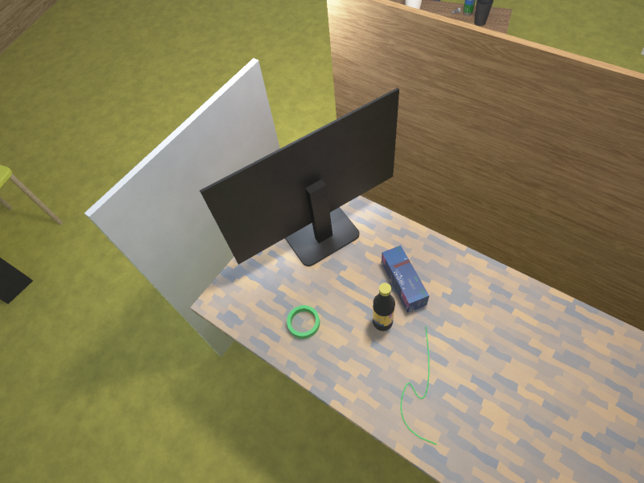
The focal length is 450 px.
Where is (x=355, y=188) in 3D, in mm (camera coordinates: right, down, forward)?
(106, -167, 1406)

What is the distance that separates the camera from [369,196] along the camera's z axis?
1.960m

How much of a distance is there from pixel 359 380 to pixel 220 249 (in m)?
0.726

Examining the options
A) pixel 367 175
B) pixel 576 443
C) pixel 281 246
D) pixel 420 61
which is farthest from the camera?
pixel 281 246

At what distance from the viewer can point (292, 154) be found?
3.710ft

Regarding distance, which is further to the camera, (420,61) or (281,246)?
(281,246)

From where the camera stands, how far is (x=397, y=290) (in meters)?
1.352

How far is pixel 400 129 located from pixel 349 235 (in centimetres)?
40.6

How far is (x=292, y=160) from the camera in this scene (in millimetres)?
1146

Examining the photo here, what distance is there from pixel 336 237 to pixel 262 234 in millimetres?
285

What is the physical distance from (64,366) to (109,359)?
0.214 metres

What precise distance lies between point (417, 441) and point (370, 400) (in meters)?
0.154

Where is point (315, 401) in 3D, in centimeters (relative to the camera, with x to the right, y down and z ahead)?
(-3.0, 69.4, 193.5)

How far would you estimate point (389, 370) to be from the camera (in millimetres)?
1249

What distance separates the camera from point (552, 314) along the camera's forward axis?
4.235 ft

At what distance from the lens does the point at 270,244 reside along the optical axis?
53.99 inches

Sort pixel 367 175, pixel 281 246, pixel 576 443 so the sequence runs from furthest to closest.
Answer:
pixel 281 246 > pixel 367 175 > pixel 576 443

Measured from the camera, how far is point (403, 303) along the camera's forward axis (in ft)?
4.383

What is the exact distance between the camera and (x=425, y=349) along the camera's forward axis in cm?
127.1

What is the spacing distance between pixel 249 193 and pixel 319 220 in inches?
11.57

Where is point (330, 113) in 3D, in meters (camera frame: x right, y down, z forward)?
(0.054, -0.823, 2.852)

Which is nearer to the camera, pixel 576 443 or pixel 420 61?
pixel 576 443
